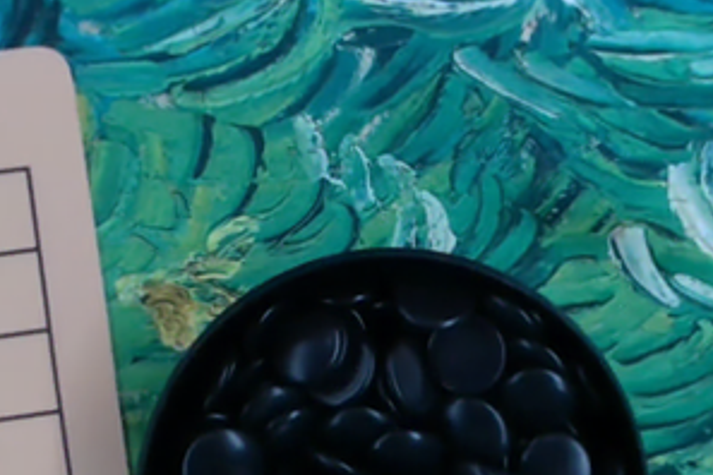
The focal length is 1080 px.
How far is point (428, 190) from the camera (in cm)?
32.1
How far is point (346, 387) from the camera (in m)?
0.284
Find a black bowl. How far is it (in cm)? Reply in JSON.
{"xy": [397, 337], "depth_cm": 28.5}
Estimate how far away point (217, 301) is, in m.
0.319
